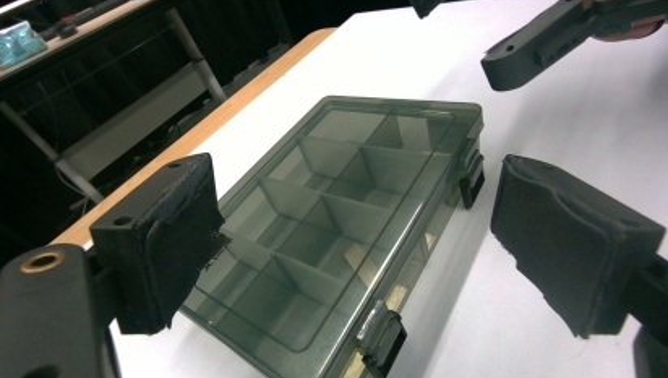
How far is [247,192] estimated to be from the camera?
0.25 metres

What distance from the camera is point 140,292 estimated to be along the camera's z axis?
0.07 metres

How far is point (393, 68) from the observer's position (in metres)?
0.41

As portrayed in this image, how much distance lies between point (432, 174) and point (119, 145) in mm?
1699

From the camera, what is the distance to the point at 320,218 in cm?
22.2

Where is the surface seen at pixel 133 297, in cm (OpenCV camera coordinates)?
(-4.1, 2.2, 7.1)

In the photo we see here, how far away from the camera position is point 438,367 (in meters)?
0.17

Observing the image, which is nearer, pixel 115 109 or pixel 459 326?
pixel 459 326

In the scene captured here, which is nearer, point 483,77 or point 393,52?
point 483,77

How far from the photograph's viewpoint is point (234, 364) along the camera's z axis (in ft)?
0.66

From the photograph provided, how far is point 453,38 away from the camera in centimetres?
41.8

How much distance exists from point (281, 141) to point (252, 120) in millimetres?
163

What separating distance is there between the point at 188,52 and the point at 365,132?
1.68m

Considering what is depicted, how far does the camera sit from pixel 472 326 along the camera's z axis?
17.7 centimetres

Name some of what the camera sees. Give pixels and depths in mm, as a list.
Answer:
- smoky grey compartment box [336, 229]: 238 mm

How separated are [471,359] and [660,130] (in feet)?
0.65

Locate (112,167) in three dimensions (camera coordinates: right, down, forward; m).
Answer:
(-1.179, -0.112, 1.851)

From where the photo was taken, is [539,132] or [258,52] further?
[258,52]
